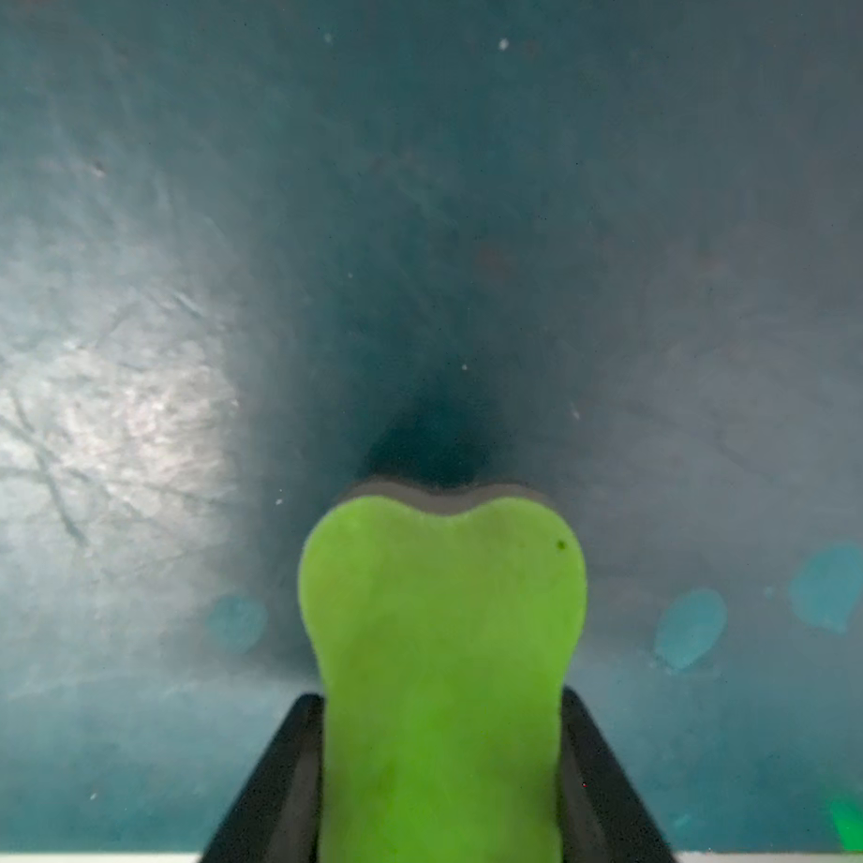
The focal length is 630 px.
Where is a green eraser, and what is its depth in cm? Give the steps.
Pixel: (438, 581)
Edge pixels: (324, 718), (559, 718)
Size in pixels = 559 - 324 = 235 px
Physical size ≈ 2.9 cm
Distance from the camera = focal length * physical size / size in pixels = 630 * 2.9 / 235 = 7.8 cm
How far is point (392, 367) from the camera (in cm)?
10.1
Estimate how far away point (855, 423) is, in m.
0.115
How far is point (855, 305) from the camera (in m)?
0.108
